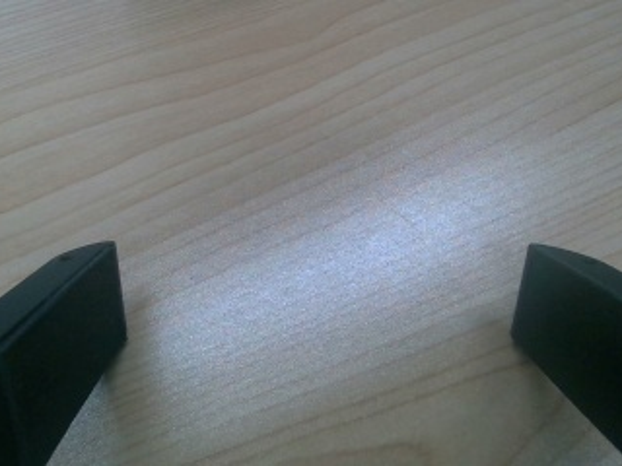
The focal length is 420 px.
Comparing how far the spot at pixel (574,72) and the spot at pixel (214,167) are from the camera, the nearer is the spot at pixel (214,167).
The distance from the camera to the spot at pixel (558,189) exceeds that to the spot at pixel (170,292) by 21 mm.
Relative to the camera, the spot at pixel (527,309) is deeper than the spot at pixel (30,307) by 29 mm.
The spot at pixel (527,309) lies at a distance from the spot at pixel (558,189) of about 52 mm.
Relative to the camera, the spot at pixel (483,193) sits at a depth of 121 mm.
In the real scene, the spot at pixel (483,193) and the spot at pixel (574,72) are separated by 62 mm, point to point.
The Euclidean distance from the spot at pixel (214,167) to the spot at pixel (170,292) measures 38 mm.
